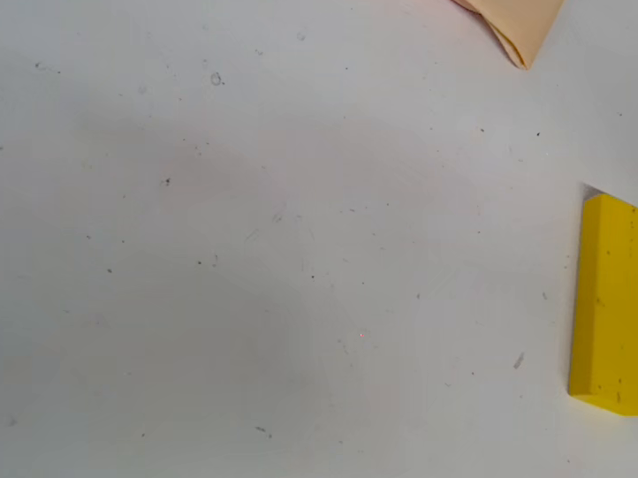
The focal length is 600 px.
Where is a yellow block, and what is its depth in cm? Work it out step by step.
Location: (610, 334)
Endpoints: (607, 409), (616, 199)
Size in the image = √((616 - 607)² + (409 - 199)²) = 210 px
Physical size ≈ 9.1 cm
Distance = focal length × physical size / size in the image = 600 × 9.1 / 210 = 26.0 cm
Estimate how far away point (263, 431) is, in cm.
20.8
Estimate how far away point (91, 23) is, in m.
0.235
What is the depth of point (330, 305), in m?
0.231
